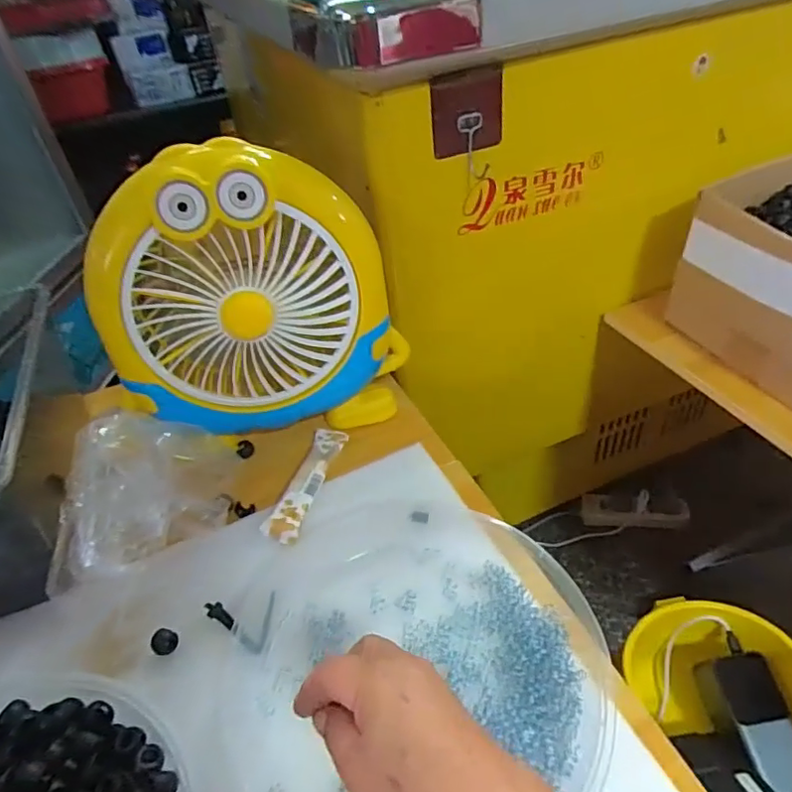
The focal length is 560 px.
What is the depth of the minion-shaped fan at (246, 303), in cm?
50.5
